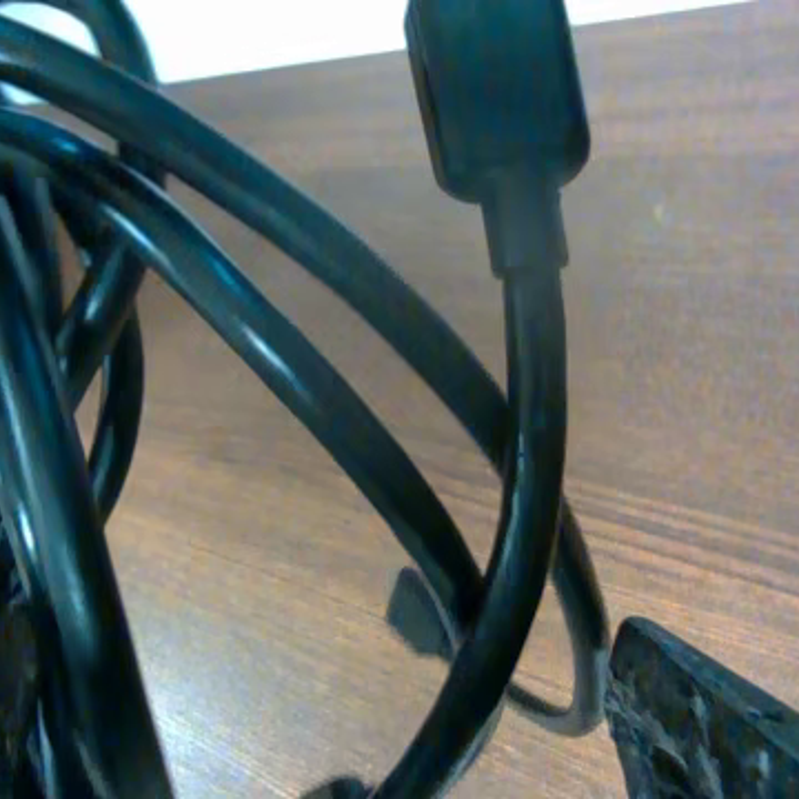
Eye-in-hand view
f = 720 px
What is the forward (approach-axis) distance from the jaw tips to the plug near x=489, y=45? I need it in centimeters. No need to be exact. 3cm
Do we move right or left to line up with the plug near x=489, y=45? right
